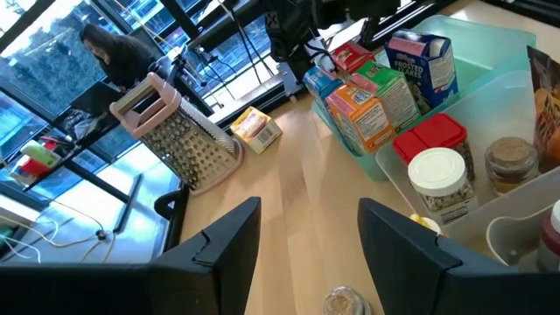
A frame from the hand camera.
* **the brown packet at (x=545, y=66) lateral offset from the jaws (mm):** 211 right
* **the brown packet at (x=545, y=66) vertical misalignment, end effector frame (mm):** 49 up
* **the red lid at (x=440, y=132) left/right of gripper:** right
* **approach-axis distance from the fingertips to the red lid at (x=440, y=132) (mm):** 189
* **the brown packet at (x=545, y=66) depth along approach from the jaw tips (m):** 0.15
